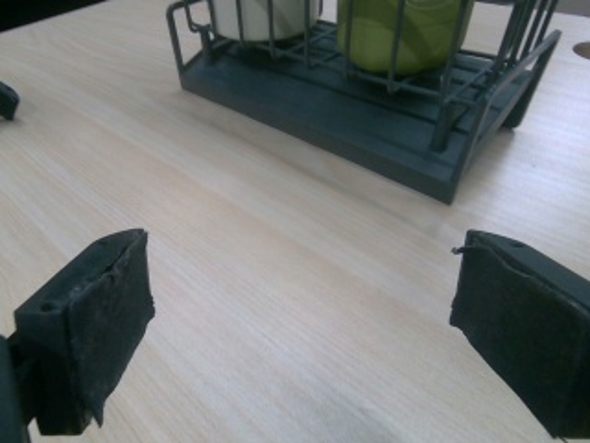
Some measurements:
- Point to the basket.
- (391, 139)
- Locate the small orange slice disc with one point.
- I can't tell, because I don't see any small orange slice disc.
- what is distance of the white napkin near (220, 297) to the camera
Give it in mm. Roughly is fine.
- I'd need a view that shows the white napkin, and this one doesn't.
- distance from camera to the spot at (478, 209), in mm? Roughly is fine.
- Roughly 213 millimetres.
